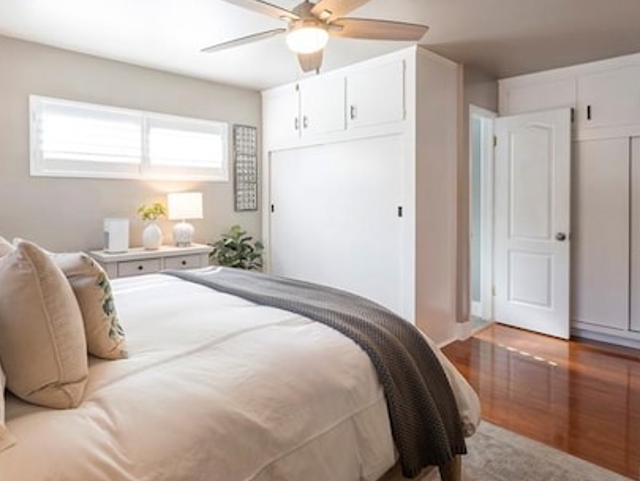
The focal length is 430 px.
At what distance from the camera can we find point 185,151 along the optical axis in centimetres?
402

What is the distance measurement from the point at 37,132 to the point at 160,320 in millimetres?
2361

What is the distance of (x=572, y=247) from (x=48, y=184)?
463cm

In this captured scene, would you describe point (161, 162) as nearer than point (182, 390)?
No

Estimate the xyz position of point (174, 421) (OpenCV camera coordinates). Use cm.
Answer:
(-35, 42, 101)

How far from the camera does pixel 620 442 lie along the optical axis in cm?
261

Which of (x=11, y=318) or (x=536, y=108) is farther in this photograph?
(x=536, y=108)

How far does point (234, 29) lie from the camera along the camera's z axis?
2.82 m

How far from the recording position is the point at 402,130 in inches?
141

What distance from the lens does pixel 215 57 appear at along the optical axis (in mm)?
3411

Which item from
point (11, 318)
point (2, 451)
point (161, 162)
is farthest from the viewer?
point (161, 162)

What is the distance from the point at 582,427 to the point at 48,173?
3.90 metres

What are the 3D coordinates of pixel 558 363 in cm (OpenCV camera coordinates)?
(179, 92, 374)

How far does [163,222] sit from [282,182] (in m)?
1.38

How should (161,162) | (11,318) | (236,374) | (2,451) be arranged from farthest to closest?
(161,162) > (236,374) > (11,318) > (2,451)

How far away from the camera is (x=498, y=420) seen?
9.06 ft

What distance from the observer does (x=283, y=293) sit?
2.01 metres

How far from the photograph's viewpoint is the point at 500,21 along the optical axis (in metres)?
3.01

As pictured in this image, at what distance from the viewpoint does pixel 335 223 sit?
4.23 meters

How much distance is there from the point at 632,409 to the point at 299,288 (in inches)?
90.1

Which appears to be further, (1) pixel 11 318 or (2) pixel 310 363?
(2) pixel 310 363

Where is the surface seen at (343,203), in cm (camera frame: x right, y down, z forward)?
(19, -37, 413)

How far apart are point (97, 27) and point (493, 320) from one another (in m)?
4.51
